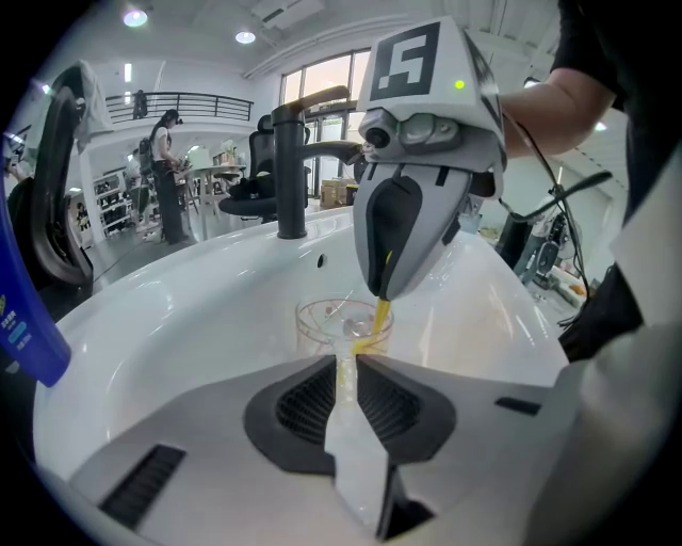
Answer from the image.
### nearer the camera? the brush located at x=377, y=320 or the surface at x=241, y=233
The brush located at x=377, y=320.

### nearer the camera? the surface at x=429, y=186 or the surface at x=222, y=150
The surface at x=429, y=186.

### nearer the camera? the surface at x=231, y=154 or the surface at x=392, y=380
The surface at x=392, y=380.

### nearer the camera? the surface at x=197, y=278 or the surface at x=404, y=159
The surface at x=404, y=159.

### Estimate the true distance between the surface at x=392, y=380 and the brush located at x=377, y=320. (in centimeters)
8 cm.

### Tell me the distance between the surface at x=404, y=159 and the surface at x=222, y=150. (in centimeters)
216 cm.

